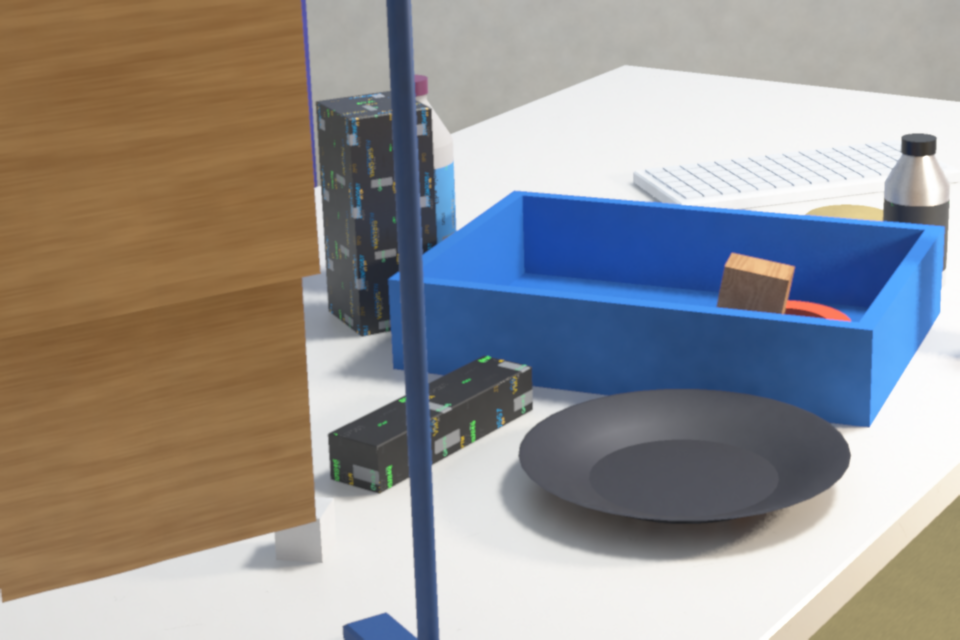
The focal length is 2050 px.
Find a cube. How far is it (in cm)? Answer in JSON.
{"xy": [755, 285], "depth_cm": 156.5}
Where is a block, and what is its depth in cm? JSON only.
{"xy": [309, 536], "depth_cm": 129.6}
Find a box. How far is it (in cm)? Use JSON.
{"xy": [366, 204], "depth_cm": 165.9}
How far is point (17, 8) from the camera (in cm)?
91.0
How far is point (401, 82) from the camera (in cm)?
102.1
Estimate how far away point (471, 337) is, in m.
1.584
